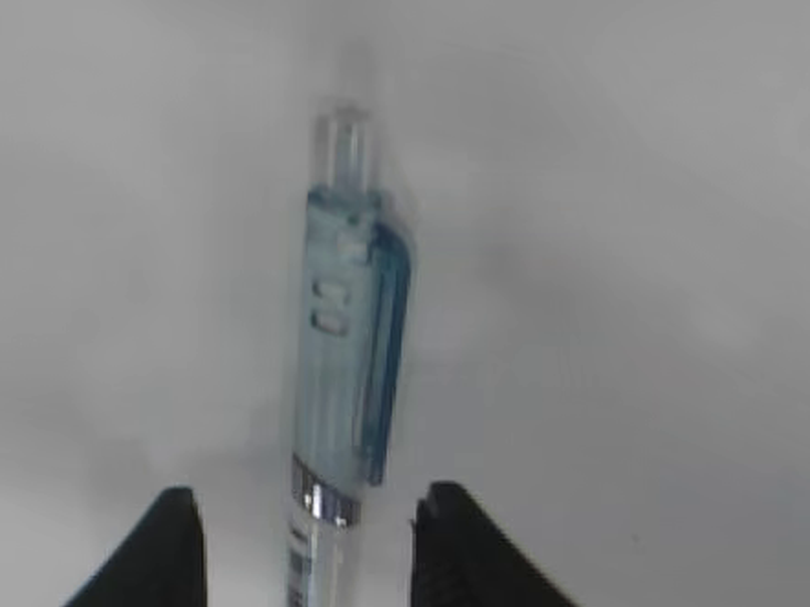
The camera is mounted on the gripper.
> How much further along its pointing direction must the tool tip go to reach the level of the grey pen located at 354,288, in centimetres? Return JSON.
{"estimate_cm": 2}
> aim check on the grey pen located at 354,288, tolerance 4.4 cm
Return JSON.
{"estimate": true}
